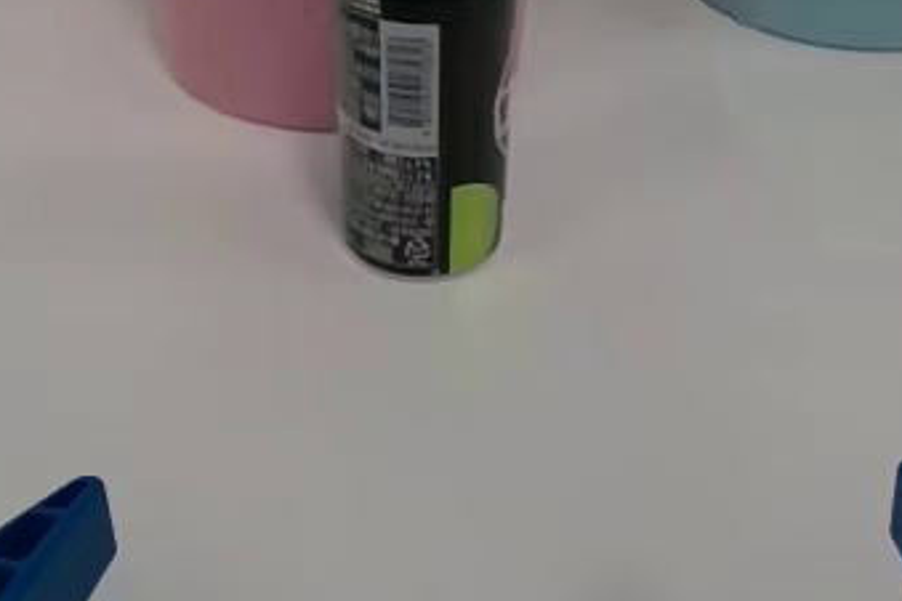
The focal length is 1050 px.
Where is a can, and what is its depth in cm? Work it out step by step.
Pixel: (424, 14)
Edges: (341, 89), (506, 89)
Apparent span = 506 - 341 = 165 px
Real span ≈ 4.7 cm
Distance = focal length * real span / apparent span = 1050 * 4.7 / 165 = 29.9 cm
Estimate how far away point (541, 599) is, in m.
0.230
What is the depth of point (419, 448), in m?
0.267
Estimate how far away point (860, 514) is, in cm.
25.3
